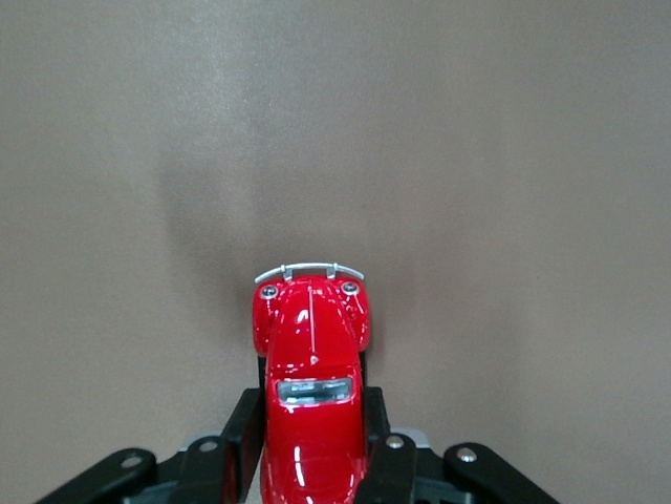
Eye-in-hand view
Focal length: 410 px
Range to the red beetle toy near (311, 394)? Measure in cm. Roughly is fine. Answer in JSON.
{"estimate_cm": 14}
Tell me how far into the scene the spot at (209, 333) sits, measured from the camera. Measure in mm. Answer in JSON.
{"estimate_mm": 167}
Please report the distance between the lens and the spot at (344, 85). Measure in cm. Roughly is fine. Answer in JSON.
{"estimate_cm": 16}
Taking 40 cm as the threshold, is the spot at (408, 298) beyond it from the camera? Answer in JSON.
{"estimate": false}
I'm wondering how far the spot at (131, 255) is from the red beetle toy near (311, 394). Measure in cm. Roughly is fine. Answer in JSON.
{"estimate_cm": 9}
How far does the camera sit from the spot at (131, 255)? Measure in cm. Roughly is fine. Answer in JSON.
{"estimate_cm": 16}
